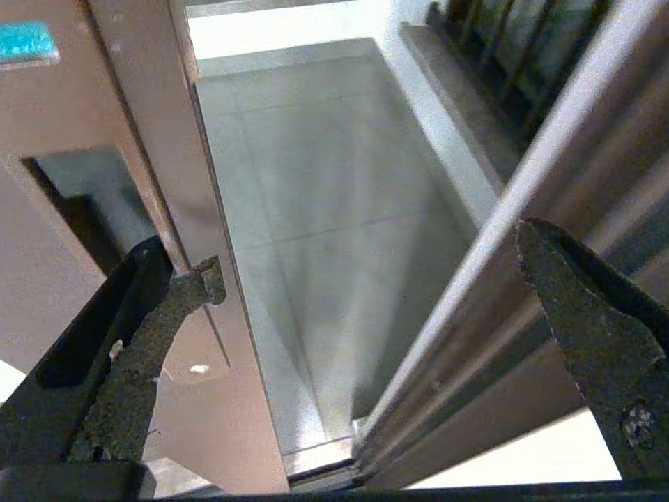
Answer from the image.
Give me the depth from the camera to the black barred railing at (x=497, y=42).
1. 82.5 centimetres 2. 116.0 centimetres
2
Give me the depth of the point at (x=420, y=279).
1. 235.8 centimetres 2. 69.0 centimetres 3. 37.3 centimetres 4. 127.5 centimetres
4
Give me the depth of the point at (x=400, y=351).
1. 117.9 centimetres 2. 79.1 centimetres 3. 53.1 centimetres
1
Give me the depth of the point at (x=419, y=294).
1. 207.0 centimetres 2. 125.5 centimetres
2
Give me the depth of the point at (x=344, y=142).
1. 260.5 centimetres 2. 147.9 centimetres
2
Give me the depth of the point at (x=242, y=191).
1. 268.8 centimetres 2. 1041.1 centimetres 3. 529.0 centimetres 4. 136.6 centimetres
4
